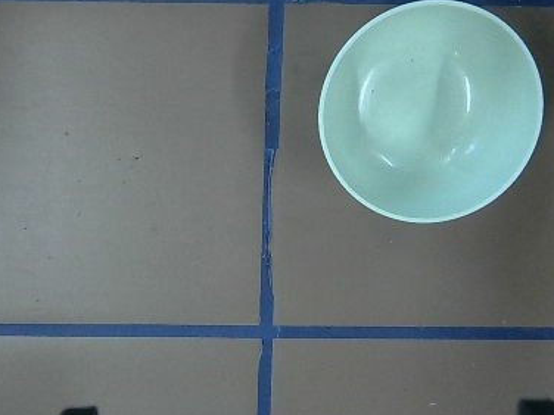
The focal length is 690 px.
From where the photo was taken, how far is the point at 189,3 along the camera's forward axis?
1.444ft

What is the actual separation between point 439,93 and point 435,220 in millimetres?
89

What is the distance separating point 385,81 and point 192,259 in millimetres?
183

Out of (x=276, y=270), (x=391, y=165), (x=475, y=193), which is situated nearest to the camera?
(x=475, y=193)

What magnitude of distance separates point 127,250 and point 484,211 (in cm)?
25.3

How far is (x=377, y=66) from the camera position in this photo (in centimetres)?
45.0

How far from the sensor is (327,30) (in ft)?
1.472

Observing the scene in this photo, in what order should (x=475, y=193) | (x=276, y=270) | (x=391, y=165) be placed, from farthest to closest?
(x=276, y=270) > (x=391, y=165) > (x=475, y=193)

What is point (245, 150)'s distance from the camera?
18.49 inches

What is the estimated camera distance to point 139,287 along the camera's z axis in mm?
495

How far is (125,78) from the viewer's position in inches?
17.80

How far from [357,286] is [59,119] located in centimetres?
24.0

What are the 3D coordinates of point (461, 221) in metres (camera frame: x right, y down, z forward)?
(0.130, 0.010, 0.490)

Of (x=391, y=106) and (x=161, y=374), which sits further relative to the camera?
(x=161, y=374)

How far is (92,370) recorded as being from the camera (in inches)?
20.17

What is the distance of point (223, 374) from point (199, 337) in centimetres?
3.4

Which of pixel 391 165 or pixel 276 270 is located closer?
pixel 391 165

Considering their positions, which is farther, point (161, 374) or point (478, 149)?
point (161, 374)

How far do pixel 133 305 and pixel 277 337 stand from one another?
4.26 inches

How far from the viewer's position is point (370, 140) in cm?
46.2

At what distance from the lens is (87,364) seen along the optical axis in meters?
0.511

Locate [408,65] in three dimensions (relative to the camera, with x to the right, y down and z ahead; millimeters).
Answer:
(87, -94, 452)

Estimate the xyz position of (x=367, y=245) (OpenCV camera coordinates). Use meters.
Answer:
(0.064, 0.027, 0.492)
